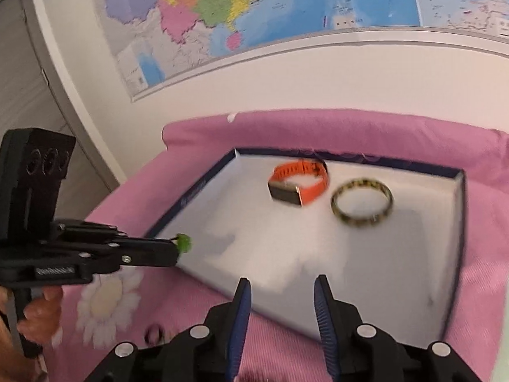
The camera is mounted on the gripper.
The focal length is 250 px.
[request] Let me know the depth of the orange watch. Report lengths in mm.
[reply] 258 millimetres.
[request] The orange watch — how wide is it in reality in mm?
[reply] 65 millimetres.
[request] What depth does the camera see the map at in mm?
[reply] 317 millimetres.
